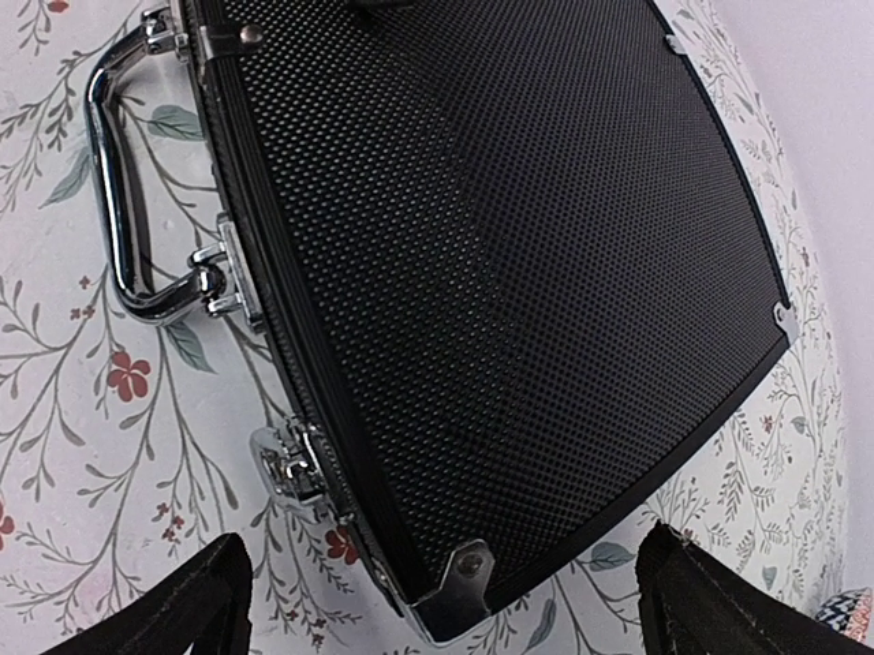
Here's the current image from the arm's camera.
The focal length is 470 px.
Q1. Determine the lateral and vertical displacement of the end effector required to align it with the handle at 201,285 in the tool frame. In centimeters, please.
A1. left 6.5 centimeters, then up 4.8 centimeters

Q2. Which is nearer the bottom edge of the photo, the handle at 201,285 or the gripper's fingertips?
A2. the gripper's fingertips

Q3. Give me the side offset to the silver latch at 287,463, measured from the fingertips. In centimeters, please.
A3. left 3.7 centimeters

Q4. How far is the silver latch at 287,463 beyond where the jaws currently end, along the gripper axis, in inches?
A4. 0.7 inches

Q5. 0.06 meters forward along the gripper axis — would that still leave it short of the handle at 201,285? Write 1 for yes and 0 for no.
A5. 0

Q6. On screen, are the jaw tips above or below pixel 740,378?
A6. below

